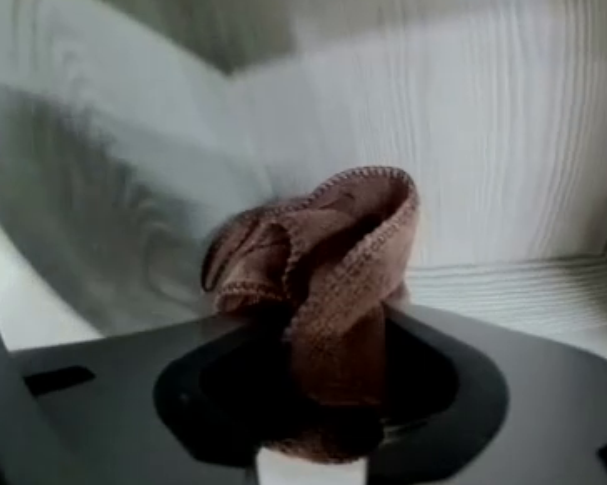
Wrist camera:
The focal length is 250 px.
Q1. Quick one: depth of the shelf @ x=492, y=10 in centimetres?
A1. 6.0 cm

Q2. In this photo, does pixel x=484, y=245 lie less than 6.5 cm from the point the shot was taken from? Reply YES or NO.
A2. NO

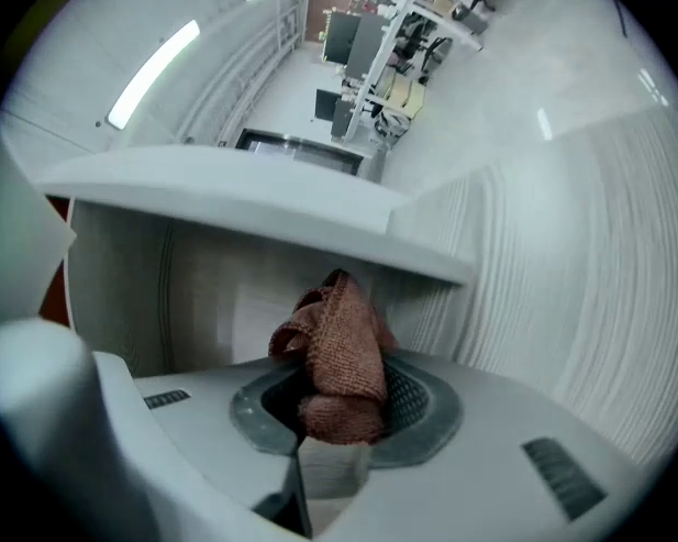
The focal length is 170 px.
Q3. Quick one: depth of the reddish-brown cloth @ x=342, y=362 in centimetres?
A3. 7.9 cm

Q4. In this photo, does pixel x=431, y=147 lie less than 200 cm from the point the shot was taken from? Reply YES or NO.
A4. YES

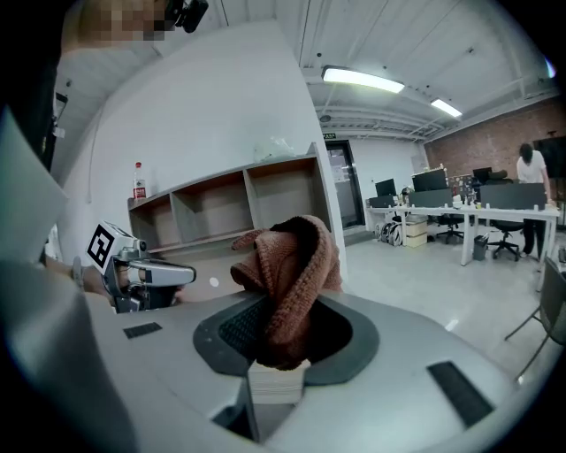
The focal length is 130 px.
Q5. Quick one: depth of pixel x=367, y=175 in centimetres?
A5. 317.1 cm

Q6. In this photo, does pixel x=351, y=200 lie less than 600 cm from the point the shot was taken from? Reply YES or NO.
A6. YES

